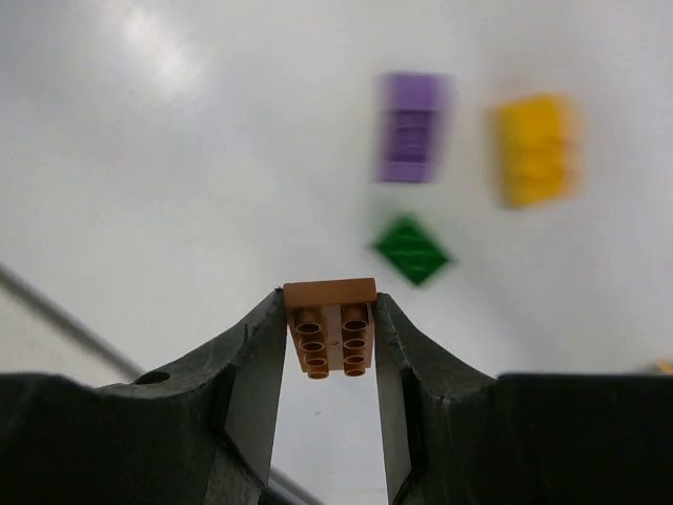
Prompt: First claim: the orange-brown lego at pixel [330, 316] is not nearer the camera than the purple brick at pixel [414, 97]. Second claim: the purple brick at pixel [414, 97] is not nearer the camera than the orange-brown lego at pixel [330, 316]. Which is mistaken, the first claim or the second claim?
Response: the first claim

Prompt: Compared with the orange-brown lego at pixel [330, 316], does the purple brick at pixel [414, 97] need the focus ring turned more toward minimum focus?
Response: no

